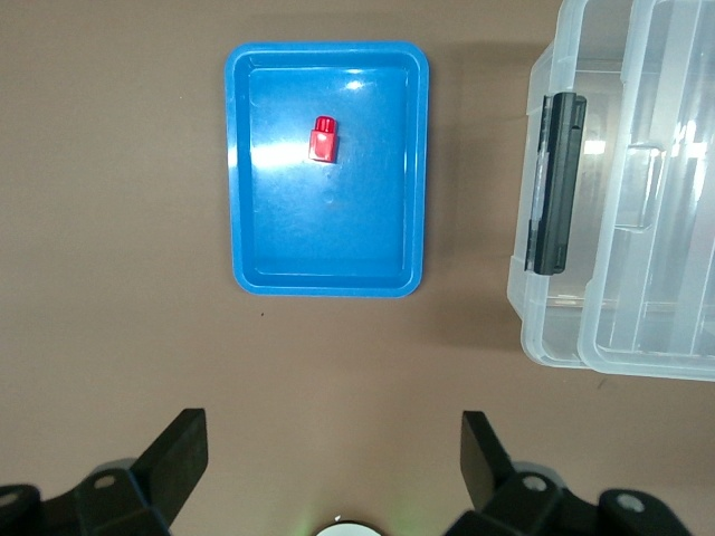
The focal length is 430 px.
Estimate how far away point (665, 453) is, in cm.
66.1
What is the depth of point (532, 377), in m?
0.646
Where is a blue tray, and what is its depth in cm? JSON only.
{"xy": [321, 229], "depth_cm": 61.8}
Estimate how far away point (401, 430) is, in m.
0.672
